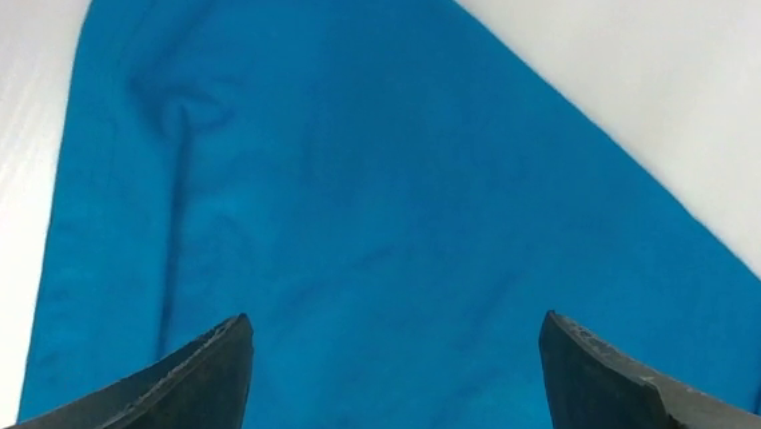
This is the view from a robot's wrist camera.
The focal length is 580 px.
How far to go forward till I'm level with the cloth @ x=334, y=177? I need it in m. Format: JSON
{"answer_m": 0.093}

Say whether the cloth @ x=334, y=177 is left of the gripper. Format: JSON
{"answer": true}

